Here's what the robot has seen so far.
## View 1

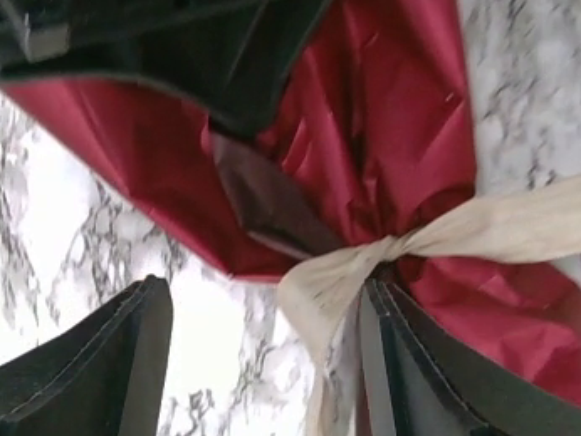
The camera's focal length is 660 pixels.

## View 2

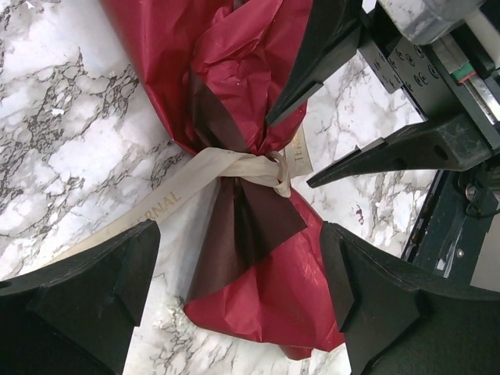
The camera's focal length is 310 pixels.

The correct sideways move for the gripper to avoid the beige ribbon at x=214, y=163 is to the right.
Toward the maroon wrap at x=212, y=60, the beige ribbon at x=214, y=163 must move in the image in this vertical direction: up.
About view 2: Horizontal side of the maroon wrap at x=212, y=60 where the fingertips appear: right
